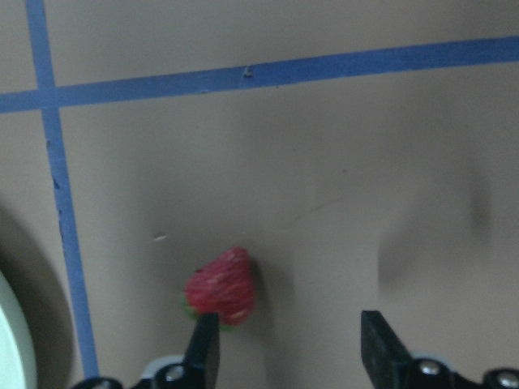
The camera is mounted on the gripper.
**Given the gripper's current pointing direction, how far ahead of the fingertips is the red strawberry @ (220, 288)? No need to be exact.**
around 15 mm

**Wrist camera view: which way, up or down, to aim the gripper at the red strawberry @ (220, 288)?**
up

